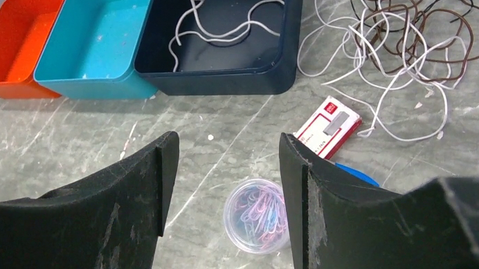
(1) Which way must you shift to be aligned with the navy tray at [246, 74]: left or right?
Solution: right
(2) Tell me the along-axis distance from the gripper's tips to the navy tray at [246, 74]. Answer in inches.
Solution: 5.2
(3) The red-and-white box at [333, 122], left or right of the fingertips, and how much (inches)?
Solution: 3.7 to the right
(4) In the direction the gripper is pointing, how far off is the red-and-white box at [333, 122] (inches)?
Solution: 3.5
